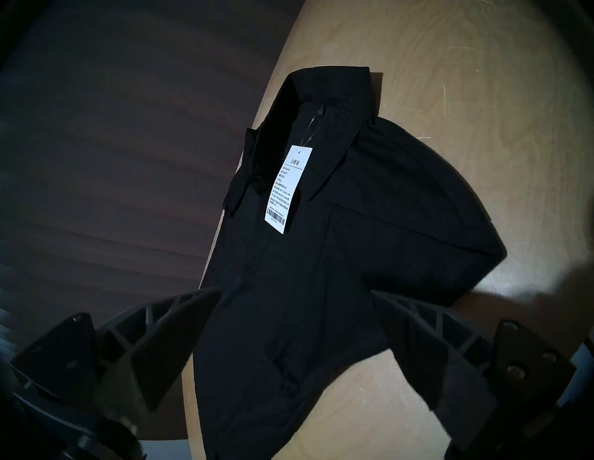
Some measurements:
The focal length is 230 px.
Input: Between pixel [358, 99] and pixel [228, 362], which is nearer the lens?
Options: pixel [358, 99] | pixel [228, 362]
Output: pixel [358, 99]
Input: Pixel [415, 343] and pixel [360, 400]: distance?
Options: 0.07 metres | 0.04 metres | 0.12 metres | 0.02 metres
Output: 0.12 metres
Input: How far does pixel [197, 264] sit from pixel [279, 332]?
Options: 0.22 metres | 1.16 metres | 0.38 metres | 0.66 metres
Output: 1.16 metres
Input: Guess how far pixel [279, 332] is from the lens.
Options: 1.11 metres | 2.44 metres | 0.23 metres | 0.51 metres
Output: 0.23 metres
